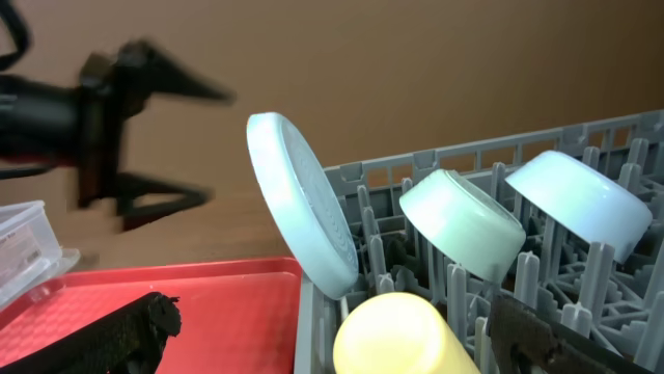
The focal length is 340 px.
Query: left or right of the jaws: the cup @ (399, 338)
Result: right
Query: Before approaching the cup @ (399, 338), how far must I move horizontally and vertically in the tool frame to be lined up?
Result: 3.2 centimeters right / 5.4 centimeters down
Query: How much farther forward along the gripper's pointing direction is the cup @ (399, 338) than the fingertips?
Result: around 3.8 centimeters
